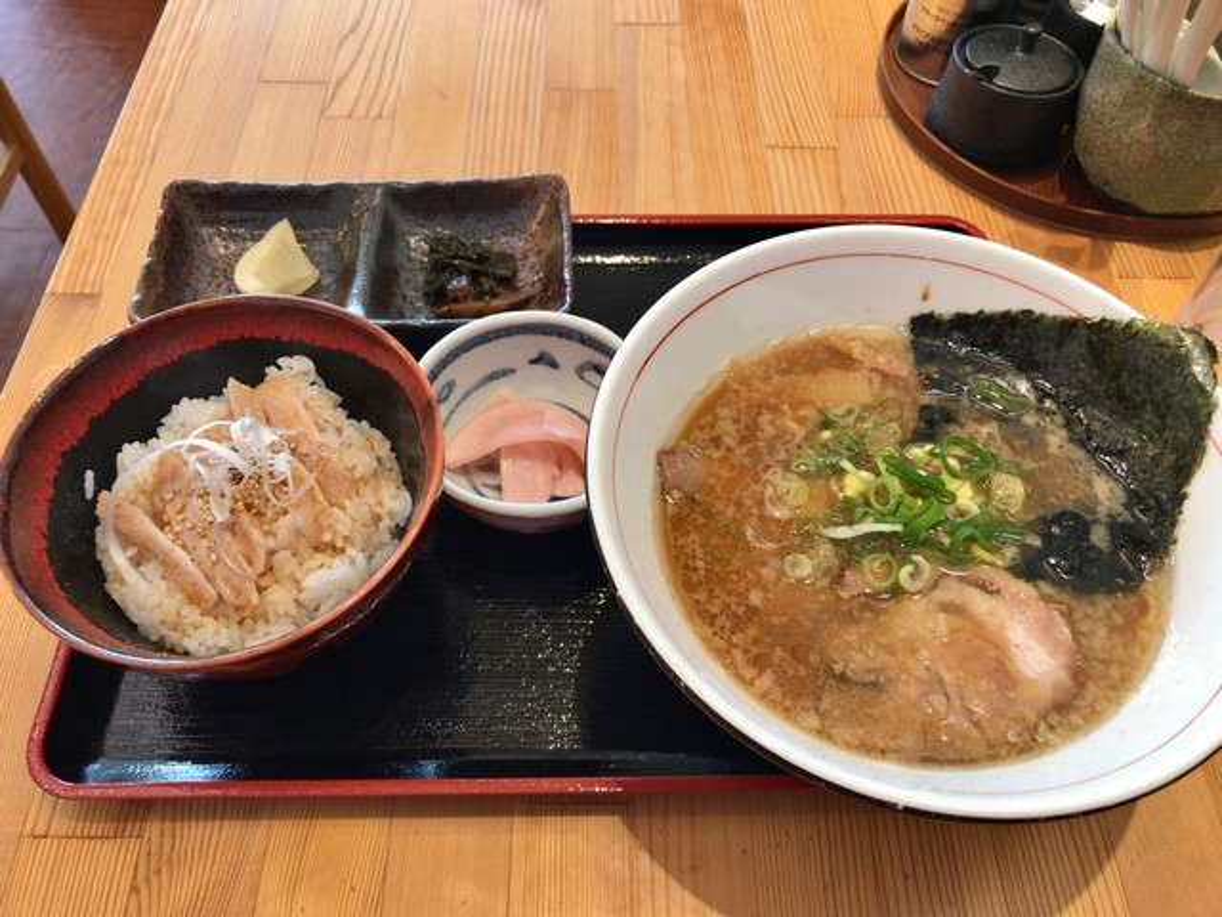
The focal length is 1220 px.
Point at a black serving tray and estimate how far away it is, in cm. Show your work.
Position in the image: (442, 652)
Opposite edges: (75, 797), (976, 232)
Span in pixels = sqrt((976 - 75)**2 + (797 - 232)**2) = 1063 px
Physical span ~ 46.0 cm
Distance = focal length * physical span / span in pixels = 1220 * 46.0 / 1063 = 52.8 cm
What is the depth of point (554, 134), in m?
0.767
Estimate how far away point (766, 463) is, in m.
0.556
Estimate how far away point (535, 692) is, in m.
0.534
